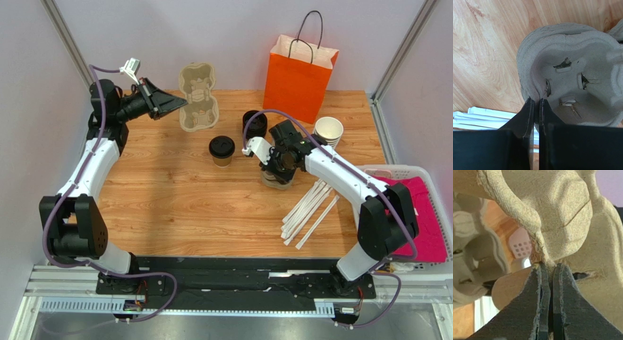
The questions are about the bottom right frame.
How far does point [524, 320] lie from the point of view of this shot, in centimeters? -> 8.8 cm
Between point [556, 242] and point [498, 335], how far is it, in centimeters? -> 7.5 cm
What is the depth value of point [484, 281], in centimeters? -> 54.5 cm
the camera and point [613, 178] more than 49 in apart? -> No
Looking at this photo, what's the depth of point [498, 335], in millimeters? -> 79 mm
